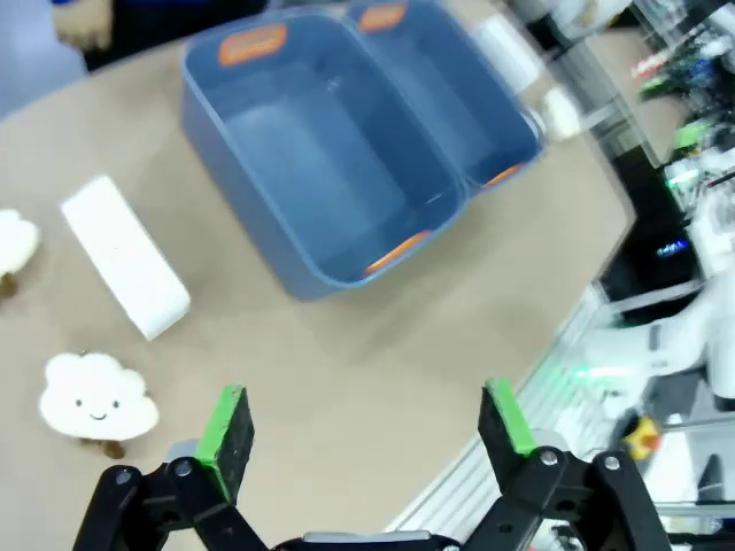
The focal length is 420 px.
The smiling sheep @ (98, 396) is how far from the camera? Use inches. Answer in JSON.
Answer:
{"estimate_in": 10.5}
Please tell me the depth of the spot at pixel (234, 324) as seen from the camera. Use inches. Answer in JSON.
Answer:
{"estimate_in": 14.8}
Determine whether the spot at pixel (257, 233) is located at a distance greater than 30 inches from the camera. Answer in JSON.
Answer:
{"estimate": false}
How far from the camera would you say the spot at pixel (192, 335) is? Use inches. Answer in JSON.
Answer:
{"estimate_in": 14.0}
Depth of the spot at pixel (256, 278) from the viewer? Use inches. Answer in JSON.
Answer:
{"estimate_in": 15.6}
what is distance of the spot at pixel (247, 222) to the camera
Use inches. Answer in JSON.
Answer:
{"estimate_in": 15.0}
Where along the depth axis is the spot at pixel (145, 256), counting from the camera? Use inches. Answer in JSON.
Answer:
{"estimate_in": 11.3}
